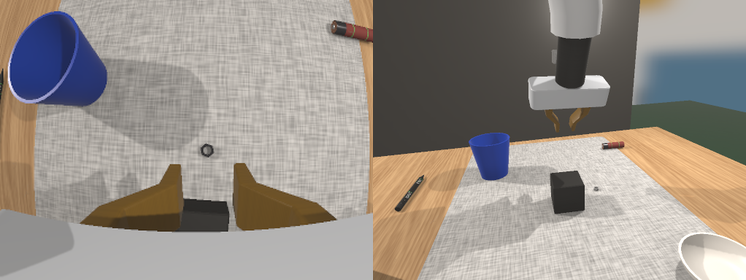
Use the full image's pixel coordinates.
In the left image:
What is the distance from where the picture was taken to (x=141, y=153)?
25.4 cm

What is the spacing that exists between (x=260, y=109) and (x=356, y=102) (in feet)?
0.411

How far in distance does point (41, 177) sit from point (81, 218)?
0.078 metres

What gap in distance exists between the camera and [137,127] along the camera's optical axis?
25.6 cm

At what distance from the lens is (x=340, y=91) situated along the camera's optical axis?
0.758 feet

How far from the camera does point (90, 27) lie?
27.2 cm

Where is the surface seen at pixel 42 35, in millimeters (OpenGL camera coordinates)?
(-156, 106, -201)

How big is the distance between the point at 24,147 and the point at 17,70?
12.8cm

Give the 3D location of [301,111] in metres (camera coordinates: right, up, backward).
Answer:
(0.126, 0.030, -0.236)

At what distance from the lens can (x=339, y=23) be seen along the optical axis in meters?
0.217

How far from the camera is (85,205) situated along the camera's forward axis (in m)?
0.260

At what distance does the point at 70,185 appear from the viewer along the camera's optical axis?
0.263m

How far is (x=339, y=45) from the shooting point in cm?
23.3

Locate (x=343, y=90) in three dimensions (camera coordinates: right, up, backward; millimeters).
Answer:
(184, 57, -231)

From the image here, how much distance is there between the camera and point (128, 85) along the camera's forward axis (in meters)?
0.260
